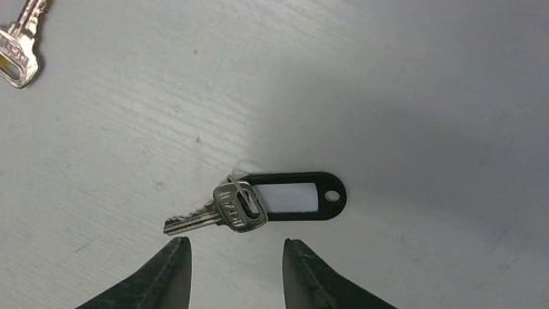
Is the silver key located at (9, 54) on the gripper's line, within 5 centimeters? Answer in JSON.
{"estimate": false}

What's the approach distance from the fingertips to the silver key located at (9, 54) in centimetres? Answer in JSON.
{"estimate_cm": 8.5}

